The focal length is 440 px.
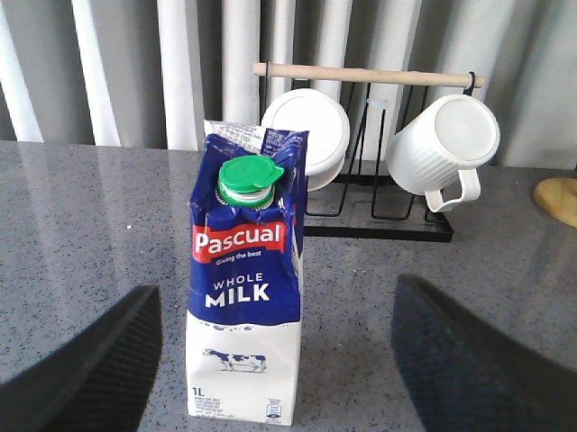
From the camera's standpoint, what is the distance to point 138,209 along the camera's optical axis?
1.743 ft

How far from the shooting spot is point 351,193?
0.584 meters

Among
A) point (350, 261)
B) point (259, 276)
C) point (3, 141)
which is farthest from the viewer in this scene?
point (3, 141)

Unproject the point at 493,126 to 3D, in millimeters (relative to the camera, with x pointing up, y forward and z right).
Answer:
(67, 427, 196)

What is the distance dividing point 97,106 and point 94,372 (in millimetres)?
624

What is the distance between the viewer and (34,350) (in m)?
0.357

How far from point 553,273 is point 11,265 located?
558 millimetres

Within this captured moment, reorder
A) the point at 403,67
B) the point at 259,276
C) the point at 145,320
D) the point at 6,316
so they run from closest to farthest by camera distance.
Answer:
1. the point at 145,320
2. the point at 259,276
3. the point at 6,316
4. the point at 403,67

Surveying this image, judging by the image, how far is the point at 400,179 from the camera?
490mm

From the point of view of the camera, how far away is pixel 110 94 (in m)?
0.612

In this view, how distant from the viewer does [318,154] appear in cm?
41.4

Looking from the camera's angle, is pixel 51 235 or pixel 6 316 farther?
pixel 51 235

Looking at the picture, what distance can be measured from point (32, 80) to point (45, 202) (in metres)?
0.193

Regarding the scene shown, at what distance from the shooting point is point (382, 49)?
59.0cm

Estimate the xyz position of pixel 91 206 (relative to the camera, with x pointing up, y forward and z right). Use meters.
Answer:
(-0.012, 0.528, -0.235)

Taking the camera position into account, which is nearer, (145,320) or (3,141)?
(145,320)

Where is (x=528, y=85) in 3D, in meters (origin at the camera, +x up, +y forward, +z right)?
(0.159, 0.635, 0.341)

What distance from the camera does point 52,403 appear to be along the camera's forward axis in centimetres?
6.4

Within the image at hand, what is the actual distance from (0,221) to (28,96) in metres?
0.209

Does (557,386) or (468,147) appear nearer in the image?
(557,386)

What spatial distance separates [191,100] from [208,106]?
3.3cm

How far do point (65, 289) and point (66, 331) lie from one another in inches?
2.08

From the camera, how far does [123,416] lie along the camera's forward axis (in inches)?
3.34
